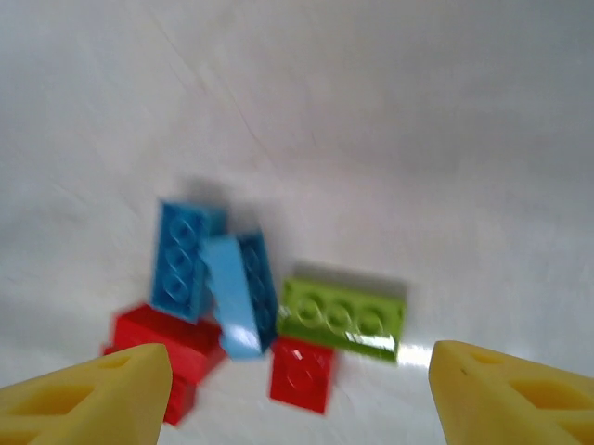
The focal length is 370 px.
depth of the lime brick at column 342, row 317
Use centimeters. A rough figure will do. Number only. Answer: 19
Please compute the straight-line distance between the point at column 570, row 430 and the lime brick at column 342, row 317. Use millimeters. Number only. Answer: 135
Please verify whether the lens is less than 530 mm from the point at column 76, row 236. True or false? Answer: True
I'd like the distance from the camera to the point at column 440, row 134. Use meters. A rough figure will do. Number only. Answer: 0.17
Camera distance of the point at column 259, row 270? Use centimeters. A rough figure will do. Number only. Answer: 20
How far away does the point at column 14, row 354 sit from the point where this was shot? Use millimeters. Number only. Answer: 290
